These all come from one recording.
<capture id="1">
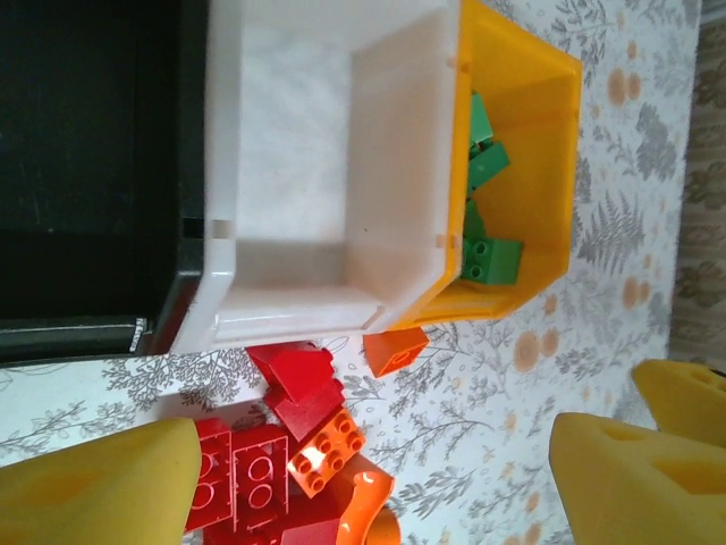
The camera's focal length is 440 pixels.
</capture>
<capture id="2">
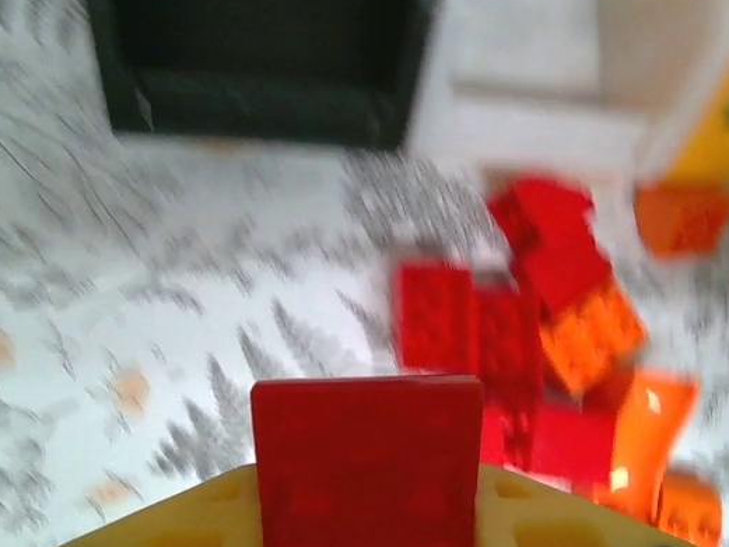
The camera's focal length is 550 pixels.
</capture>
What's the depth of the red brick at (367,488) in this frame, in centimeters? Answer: 6.8cm
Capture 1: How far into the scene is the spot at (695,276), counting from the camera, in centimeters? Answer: 63.9cm
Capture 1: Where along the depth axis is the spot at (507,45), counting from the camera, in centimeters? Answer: 24.8cm
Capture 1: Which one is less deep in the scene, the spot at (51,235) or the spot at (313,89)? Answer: the spot at (51,235)
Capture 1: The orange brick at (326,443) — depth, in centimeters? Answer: 26.4cm
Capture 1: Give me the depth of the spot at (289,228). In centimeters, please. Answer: 25.7cm
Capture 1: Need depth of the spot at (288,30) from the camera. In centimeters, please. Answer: 24.0cm
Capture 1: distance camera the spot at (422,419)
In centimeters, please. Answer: 34.0cm
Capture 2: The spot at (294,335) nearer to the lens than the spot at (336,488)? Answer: no
